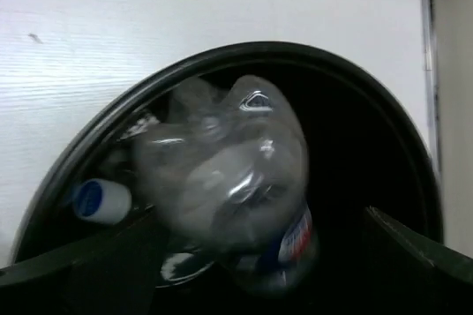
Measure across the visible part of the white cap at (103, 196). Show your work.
Actual size ≈ 2.8 cm
Opposite edges: (98, 222), (106, 181)
Size in the image = √((106 - 98)² + (222 - 181)²) = 42 px
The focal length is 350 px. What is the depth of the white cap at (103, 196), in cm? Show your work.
Depth = focal length × actual size / size in the image = 350 × 2.8 / 42 = 23.3 cm
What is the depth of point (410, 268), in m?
0.095
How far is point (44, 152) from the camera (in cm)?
33.7
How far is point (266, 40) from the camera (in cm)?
45.3
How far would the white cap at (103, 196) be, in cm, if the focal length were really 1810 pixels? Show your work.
Depth = focal length × actual size / size in the image = 1810 × 2.8 / 42 = 120.7 cm
